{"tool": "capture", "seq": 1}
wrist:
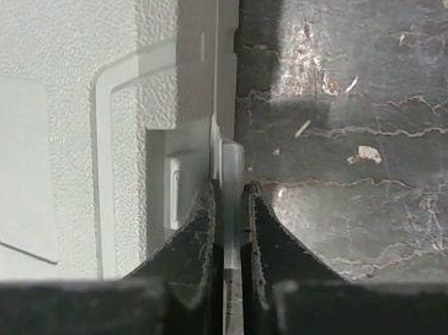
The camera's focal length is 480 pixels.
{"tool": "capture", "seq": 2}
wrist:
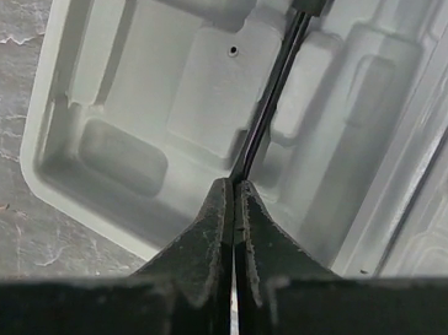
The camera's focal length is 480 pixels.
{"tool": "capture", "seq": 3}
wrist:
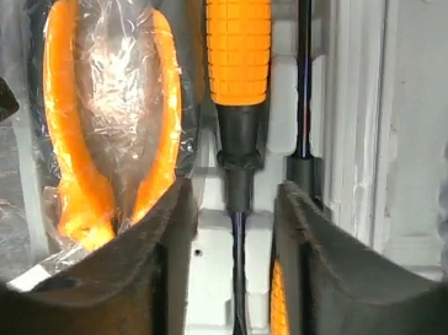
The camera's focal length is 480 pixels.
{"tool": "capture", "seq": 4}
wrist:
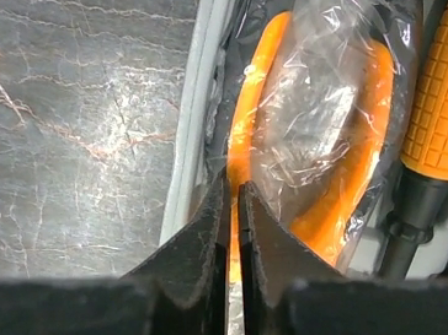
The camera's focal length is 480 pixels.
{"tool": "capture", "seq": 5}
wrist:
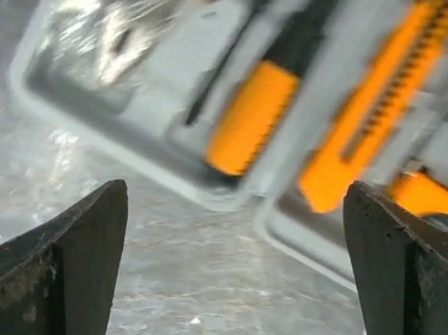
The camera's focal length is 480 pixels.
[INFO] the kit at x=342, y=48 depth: 8.0 inches
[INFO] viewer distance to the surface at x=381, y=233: 4.4 inches
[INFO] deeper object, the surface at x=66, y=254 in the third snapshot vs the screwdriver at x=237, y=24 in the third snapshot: the surface at x=66, y=254 in the third snapshot
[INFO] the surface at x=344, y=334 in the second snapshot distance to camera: 1.3 inches
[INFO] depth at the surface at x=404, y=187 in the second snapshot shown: 5.2 inches
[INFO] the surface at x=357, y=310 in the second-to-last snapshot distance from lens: 1.3 inches
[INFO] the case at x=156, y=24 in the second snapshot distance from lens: 6.6 inches
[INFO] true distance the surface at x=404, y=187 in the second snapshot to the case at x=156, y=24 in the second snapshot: 3.9 inches
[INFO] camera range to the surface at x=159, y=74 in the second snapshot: 6.6 inches
